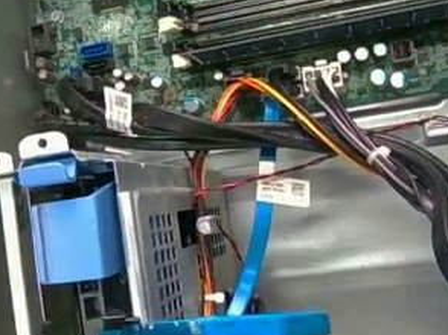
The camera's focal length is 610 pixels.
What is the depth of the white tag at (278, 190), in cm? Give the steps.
Real span ≈ 2.4 cm
Edge pixels: (258, 188), (310, 194)
Span in pixels = sqrt((310 - 258)^2 + (194 - 188)^2) = 52 px
Distance = focal length * real span / span in pixels = 610 * 2.4 / 52 = 28.2 cm
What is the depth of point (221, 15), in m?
0.318
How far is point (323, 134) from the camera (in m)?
0.258
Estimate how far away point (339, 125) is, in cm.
25.8
